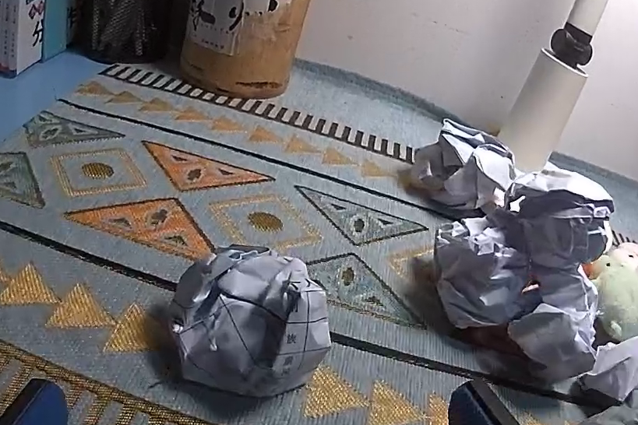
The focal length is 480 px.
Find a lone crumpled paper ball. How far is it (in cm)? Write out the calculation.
Pixel: (251, 322)
Edge pixels: (239, 245), (256, 398)
Size in pixels = √((256 - 239)² + (398 - 245)²) = 154 px
Physical size ≈ 5.8 cm
Depth = focal length · physical size / size in pixels = 480 · 5.8 / 154 = 18.1 cm
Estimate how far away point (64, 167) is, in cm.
25.9
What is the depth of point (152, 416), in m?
0.161
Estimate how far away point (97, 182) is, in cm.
25.4
